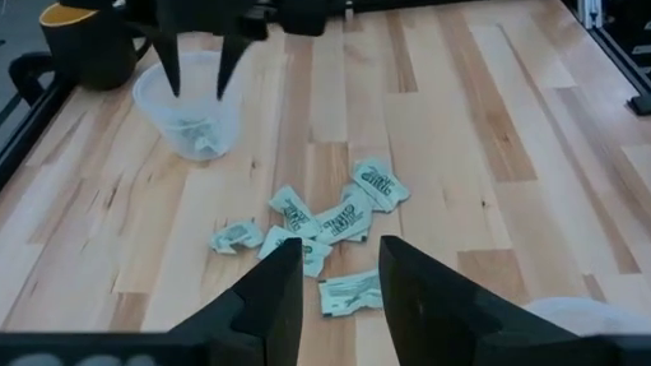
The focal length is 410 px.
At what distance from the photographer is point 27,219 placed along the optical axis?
42.1cm

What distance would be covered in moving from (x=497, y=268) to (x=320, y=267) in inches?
5.66

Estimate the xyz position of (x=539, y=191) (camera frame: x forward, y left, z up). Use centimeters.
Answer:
(38.8, -19.7, -0.8)

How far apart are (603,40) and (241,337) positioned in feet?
2.13

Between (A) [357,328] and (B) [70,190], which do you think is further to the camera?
(B) [70,190]

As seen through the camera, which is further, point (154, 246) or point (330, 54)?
point (330, 54)

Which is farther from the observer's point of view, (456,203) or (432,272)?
(456,203)

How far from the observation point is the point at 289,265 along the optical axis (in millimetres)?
85

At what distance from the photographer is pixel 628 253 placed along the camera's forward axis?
1.109ft

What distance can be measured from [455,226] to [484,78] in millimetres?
234

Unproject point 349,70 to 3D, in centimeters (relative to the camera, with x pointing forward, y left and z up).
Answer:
(55.2, -3.1, 14.9)

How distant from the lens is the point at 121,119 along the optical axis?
20.66 inches

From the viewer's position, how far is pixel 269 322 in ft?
0.20

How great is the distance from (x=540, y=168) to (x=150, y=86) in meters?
0.41

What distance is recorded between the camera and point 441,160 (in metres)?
0.43

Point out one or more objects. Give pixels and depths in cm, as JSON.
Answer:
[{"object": "mug", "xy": [89, 42], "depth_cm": 51.4}]

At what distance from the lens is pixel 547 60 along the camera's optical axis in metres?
0.53

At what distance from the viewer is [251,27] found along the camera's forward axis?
0.999 feet
